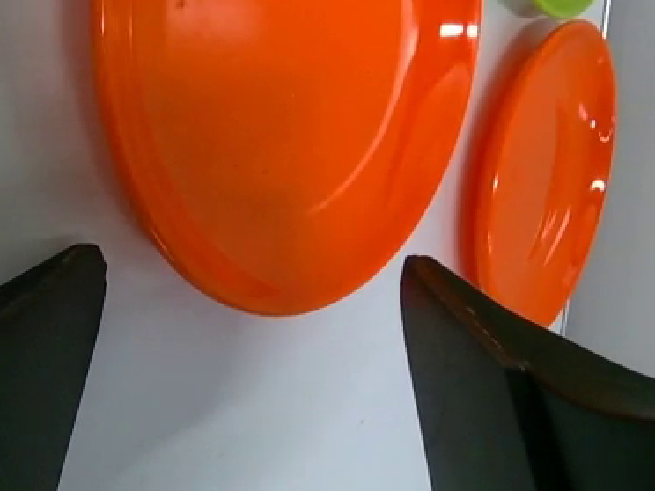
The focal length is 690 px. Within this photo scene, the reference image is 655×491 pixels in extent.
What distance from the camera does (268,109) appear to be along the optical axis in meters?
0.18

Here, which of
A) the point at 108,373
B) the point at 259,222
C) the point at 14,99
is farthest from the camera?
the point at 259,222

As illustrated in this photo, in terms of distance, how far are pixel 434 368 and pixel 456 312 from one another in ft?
0.05

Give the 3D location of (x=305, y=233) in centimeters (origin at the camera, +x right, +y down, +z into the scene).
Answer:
(-0.6, -0.4, 19.8)

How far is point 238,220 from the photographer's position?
17.5 cm

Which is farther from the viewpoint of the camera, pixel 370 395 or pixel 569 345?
pixel 370 395

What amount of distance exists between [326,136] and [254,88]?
3.4 centimetres

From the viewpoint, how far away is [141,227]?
0.517ft

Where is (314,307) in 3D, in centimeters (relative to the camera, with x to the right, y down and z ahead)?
(-0.4, 1.6, 19.1)

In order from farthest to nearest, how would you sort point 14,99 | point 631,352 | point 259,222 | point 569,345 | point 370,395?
1. point 631,352
2. point 370,395
3. point 259,222
4. point 14,99
5. point 569,345

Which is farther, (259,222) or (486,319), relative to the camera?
(259,222)

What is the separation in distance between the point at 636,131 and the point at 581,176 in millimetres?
139

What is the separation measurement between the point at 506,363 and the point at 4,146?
3.82 inches

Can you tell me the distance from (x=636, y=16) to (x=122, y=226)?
41.9 cm

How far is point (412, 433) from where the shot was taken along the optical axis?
11.87 inches

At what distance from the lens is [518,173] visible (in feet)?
1.02

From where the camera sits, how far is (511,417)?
8.1 cm

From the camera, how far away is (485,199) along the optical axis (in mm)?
282

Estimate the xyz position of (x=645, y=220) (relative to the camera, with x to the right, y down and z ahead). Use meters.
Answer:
(0.217, -0.018, 0.490)

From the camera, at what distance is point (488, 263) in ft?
0.97

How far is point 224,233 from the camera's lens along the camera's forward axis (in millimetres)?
170

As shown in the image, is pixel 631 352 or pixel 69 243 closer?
pixel 69 243

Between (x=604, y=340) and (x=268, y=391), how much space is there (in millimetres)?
384
